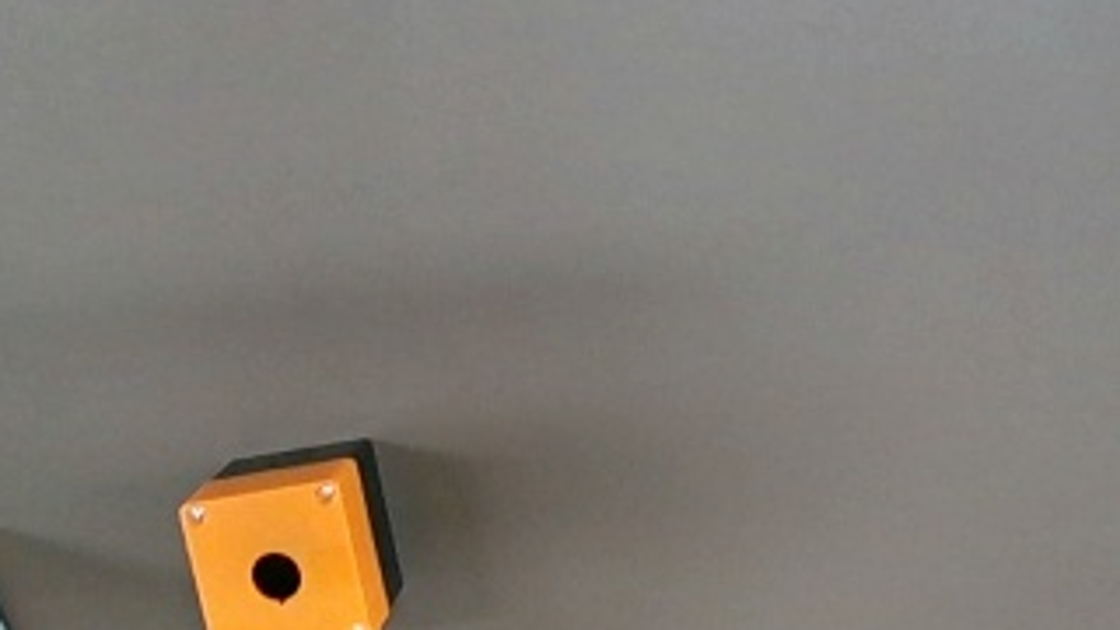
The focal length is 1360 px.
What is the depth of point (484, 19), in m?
0.610
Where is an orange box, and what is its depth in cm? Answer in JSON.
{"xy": [292, 551], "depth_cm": 58.5}
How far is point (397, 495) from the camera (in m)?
0.644
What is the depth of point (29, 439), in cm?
64.4
